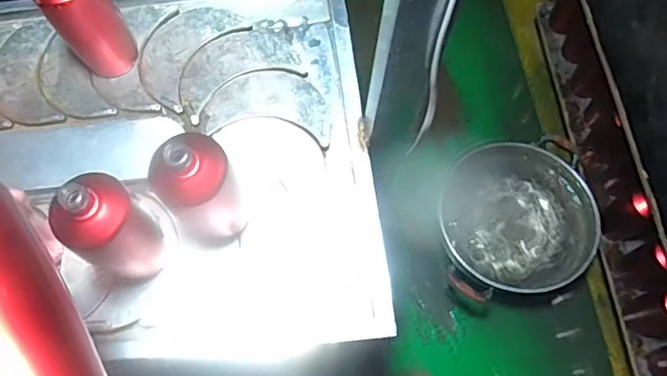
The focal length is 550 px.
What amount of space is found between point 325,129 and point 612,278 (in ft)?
2.96

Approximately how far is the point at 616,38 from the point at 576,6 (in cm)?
15.6

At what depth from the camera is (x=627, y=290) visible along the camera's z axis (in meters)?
1.28

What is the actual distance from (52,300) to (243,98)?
1.551 feet

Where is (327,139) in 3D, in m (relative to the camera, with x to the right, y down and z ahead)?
(-0.009, -0.065, 0.728)

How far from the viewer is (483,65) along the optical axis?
1.73 m

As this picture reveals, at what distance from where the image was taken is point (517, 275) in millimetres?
1258

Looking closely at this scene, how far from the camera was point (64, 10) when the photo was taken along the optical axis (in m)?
0.64

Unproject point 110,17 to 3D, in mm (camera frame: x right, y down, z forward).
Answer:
(-294, -224, 689)

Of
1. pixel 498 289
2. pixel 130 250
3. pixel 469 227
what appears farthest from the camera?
pixel 469 227

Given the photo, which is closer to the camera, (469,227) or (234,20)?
(234,20)

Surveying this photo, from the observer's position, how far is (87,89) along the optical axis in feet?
2.47

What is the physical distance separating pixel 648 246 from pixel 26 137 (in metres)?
1.26

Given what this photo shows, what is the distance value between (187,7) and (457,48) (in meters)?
1.13

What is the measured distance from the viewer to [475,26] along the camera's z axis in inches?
67.06

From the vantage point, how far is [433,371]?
50.48 inches

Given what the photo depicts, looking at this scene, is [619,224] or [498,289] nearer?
[498,289]

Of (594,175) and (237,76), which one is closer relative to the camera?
(237,76)

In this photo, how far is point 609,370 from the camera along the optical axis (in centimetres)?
131.5

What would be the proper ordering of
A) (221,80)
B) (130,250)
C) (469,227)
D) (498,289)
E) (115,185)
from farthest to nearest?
(469,227) → (498,289) → (221,80) → (130,250) → (115,185)

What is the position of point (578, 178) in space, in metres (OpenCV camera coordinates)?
(0.544, -0.023, 1.272)

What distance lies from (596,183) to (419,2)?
1.09m

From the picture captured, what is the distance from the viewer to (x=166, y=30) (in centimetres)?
79.3
